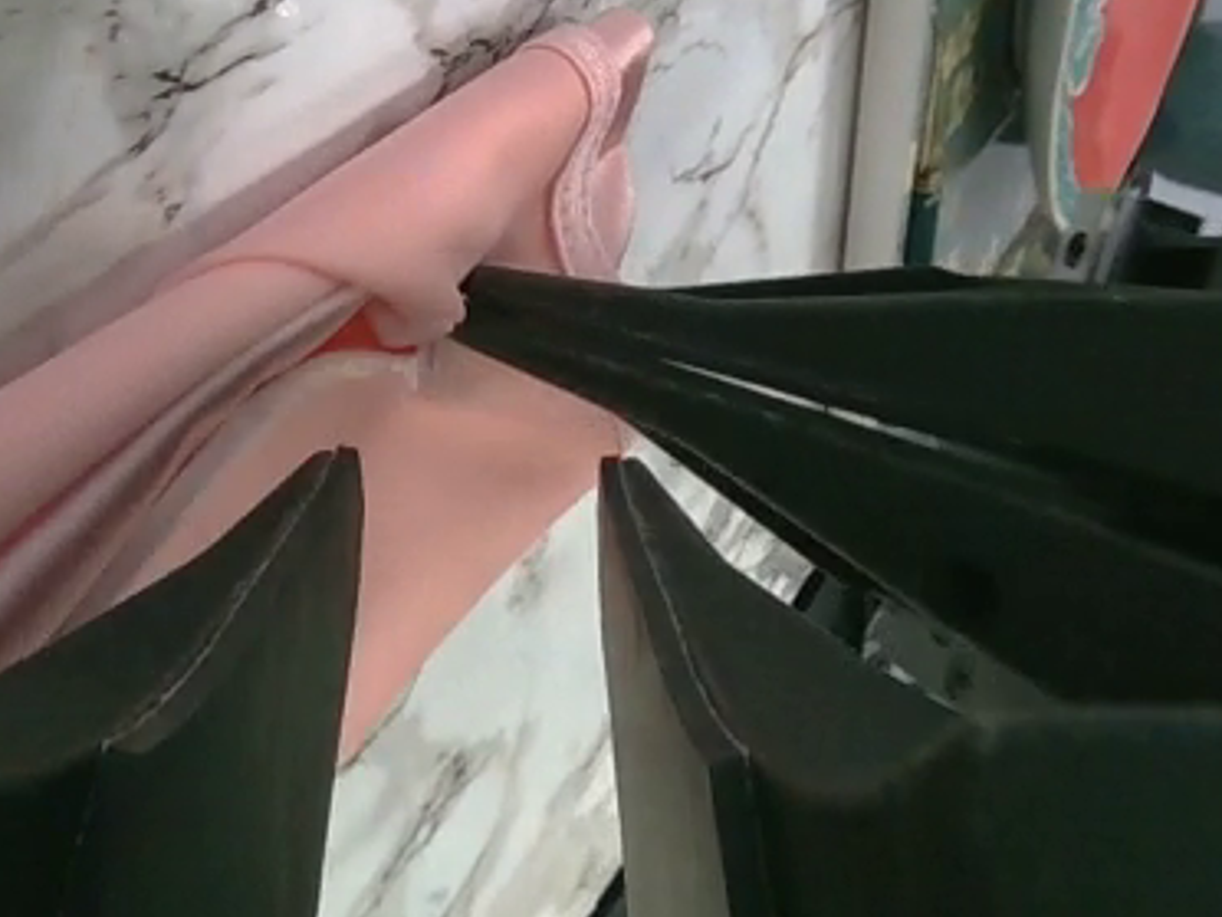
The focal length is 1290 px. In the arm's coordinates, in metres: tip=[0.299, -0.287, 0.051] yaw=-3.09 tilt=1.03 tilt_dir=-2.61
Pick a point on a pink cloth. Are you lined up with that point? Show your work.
Pink cloth: at (96, 471)
Going straight down, the gripper lands at: (302, 415)
Gap right in the image ≈ -0.032 m
Gap up in the image ≈ 0.009 m, after correcting for the viewing angle (in raw pixels, the point is below the landing spot)
Image right, in the arm's axes = (cos(yaw), sin(yaw)) = (cos(-3.09), sin(-3.09)) = (-0.999, -0.052)
Image up, in the arm's axes = (-sin(yaw), cos(yaw)) = (0.052, -0.999)
Move = gap right * image right + gap up * image up = -0.032 * (-0.999, -0.052) + 0.009 * (0.052, -0.999) = (0.032, -0.007) m
Goal = tip + move = (0.299, -0.287) + (0.032, -0.007) = (0.331, -0.294) m
Length of the move = sqrt(0.032^2 + (-0.007)^2) = 0.033 m
Lined up (within 0.02 m)? 0.033 >= 0.02, so no
